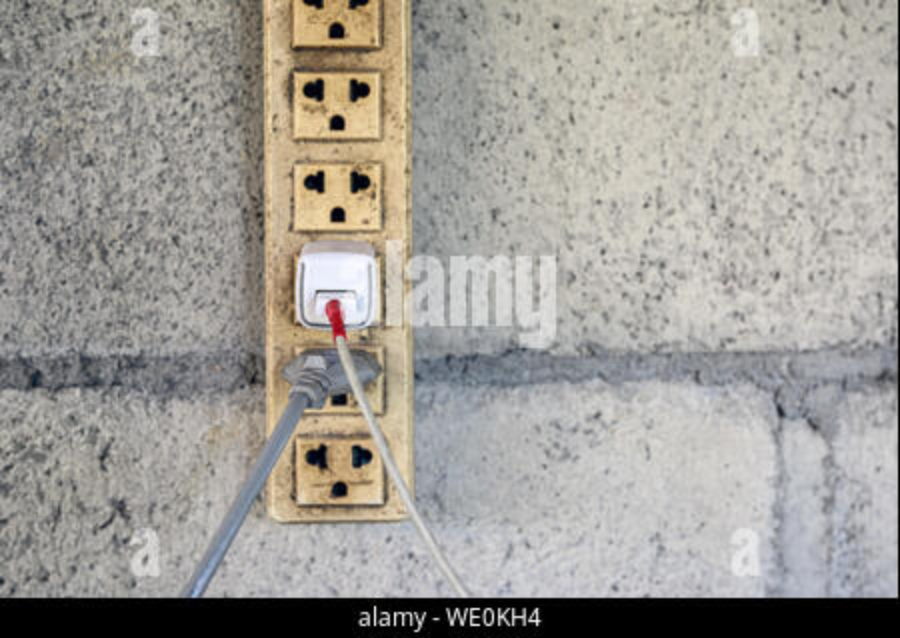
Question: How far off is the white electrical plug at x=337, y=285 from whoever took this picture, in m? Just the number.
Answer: 0.430

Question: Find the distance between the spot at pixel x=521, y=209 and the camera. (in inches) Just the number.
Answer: 18.9

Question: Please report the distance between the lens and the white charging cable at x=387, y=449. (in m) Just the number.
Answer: 0.399

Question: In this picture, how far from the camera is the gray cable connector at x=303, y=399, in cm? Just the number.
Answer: 40.1

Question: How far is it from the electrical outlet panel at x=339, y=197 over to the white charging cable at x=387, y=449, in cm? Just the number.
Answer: 10.4

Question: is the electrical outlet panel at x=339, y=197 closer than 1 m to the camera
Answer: yes

